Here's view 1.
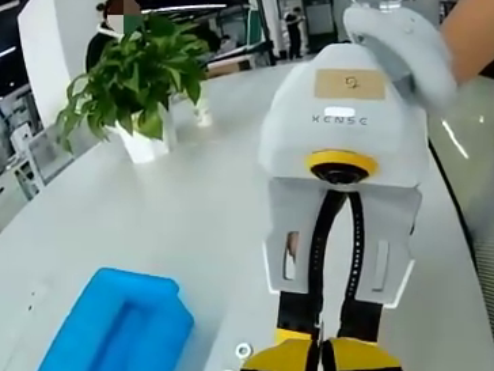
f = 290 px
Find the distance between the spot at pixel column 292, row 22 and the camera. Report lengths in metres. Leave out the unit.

5.077

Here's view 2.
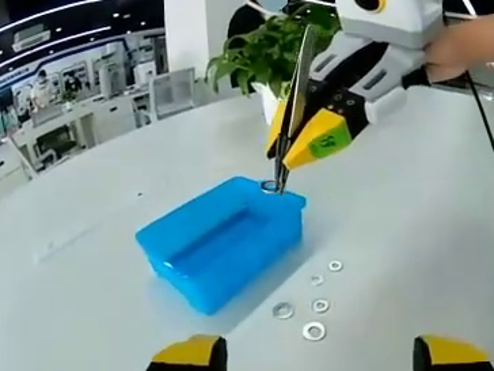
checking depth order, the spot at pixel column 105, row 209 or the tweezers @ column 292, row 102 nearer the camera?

tweezers @ column 292, row 102

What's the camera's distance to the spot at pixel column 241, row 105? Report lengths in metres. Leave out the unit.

1.158

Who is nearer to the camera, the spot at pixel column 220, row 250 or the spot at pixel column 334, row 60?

spot at pixel column 334, row 60

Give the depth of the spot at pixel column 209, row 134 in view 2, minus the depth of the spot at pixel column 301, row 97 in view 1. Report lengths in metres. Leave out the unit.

0.718

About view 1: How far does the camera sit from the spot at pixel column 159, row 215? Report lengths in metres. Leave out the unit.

0.446

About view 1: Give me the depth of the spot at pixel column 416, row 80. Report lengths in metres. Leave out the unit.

0.089

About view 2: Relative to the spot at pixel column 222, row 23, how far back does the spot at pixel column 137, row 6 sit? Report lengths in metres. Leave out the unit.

1.751

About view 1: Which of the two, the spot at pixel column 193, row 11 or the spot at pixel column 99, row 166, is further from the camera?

spot at pixel column 193, row 11

